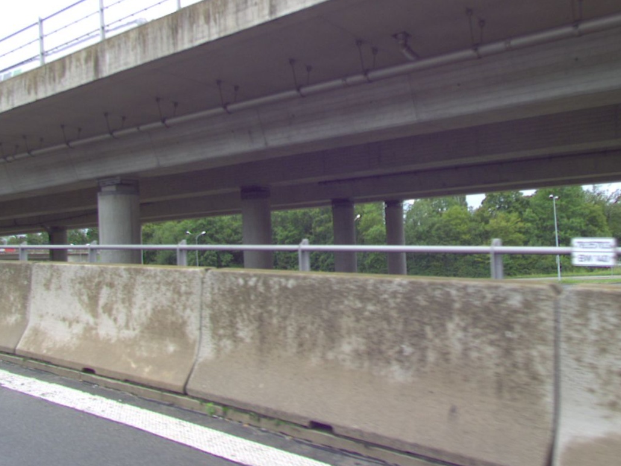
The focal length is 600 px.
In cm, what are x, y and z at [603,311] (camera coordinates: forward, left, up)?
(3944, -1974, -516)

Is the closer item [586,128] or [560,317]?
[586,128]

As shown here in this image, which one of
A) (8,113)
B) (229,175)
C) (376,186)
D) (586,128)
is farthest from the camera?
(376,186)

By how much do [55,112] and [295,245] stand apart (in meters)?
10.6

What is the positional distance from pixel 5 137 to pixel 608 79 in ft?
50.7

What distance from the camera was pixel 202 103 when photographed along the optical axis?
14.0 metres

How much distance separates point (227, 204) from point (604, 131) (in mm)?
24381

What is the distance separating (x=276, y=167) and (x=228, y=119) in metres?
9.22

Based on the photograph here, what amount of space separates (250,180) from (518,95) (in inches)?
613

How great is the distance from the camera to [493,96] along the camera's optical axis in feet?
33.9

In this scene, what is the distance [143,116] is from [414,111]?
23.5 feet

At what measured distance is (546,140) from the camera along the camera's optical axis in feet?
55.4

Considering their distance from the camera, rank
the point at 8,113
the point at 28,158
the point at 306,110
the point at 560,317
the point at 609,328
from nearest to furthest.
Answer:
the point at 306,110 < the point at 8,113 < the point at 28,158 < the point at 609,328 < the point at 560,317

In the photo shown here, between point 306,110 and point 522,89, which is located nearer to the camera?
point 522,89

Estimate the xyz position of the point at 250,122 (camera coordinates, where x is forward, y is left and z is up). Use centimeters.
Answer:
(1389, 136, 249)

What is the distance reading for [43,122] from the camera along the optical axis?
51.0 ft

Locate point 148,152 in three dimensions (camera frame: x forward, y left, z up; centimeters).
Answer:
(1643, 434, 212)

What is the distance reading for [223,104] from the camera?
14.0m

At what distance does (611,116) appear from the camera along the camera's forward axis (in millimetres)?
15749

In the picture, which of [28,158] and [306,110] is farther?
[28,158]

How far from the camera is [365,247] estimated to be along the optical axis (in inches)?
219

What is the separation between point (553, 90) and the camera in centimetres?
968

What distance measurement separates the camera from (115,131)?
16.5 m
